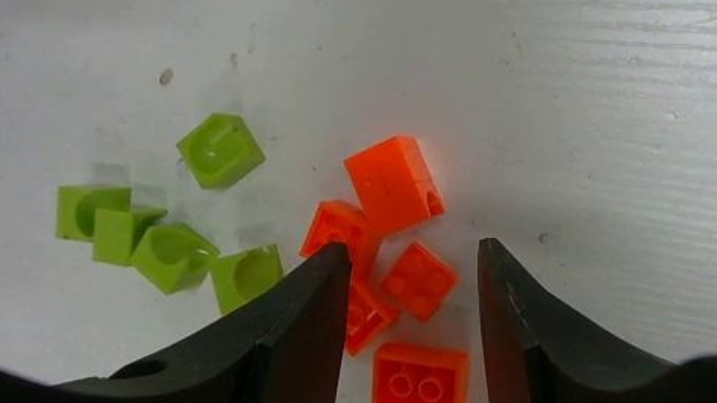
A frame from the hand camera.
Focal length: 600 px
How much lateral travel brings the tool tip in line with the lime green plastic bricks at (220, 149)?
5.5 centimetres to the left.
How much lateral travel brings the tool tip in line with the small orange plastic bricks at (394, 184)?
0.4 centimetres to the left.
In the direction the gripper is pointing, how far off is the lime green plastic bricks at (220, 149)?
Around 3.4 centimetres to go.
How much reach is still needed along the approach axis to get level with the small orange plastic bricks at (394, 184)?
About 1.4 centimetres along the axis.
